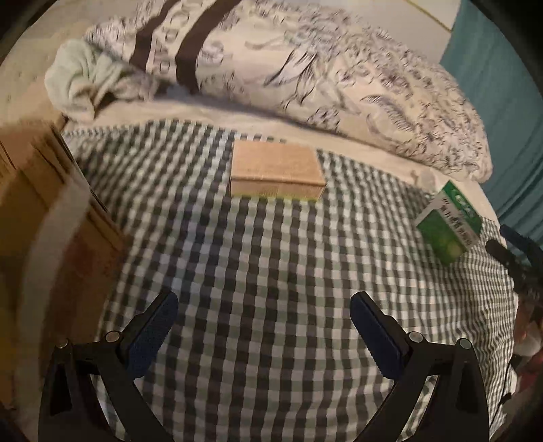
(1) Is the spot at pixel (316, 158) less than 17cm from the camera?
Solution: Nope.
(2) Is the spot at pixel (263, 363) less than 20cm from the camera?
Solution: Yep.
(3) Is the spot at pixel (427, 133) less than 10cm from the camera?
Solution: Nope.
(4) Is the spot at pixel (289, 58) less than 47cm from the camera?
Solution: Yep.
